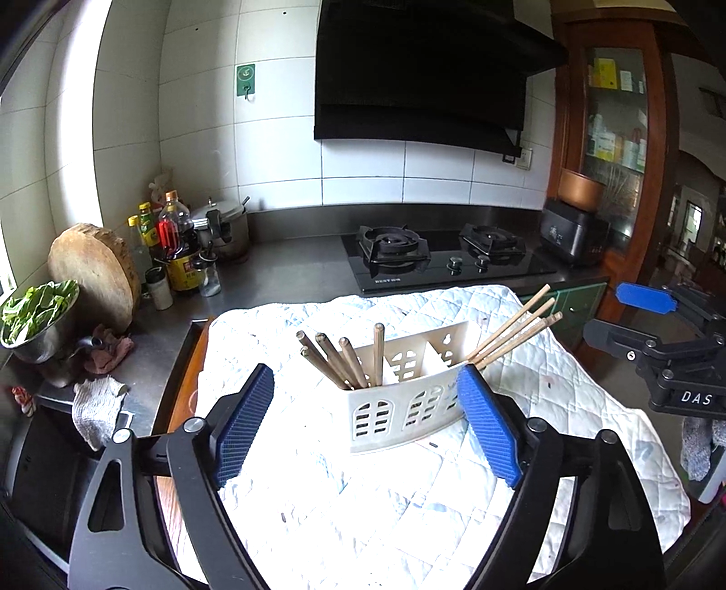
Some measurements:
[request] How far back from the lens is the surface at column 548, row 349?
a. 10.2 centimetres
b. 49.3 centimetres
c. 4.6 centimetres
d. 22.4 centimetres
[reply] b
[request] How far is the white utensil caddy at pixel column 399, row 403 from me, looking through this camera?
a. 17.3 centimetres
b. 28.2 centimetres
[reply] b
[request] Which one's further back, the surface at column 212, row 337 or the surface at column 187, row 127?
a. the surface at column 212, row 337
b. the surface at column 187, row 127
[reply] b
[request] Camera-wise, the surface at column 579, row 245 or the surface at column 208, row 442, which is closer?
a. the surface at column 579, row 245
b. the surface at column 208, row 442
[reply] b
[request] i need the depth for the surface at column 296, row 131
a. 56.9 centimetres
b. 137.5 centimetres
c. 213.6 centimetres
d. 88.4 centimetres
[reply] d
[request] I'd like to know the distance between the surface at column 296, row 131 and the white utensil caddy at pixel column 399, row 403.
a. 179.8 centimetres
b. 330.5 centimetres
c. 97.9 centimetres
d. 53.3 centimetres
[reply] c
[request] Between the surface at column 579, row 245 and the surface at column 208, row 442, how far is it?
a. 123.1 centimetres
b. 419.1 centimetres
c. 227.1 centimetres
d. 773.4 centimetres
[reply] a
